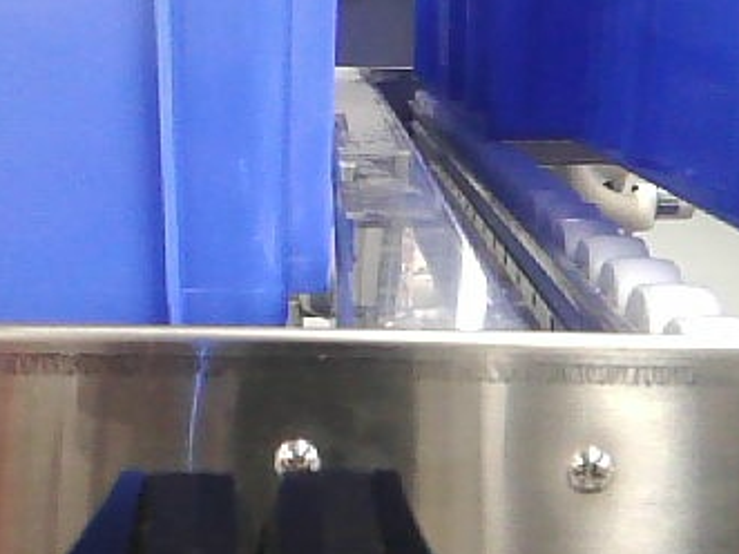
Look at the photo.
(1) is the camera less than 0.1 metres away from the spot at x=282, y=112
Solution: no
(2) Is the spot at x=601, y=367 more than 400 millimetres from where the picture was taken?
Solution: no
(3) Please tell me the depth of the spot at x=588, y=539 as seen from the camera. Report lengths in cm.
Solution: It's about 24 centimetres away.
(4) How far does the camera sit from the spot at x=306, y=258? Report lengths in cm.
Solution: Looks like 27 centimetres.
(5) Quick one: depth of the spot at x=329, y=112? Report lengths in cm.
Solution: The depth is 26 centimetres.
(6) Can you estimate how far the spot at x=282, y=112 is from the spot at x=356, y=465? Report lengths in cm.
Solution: Estimated: 8 centimetres.
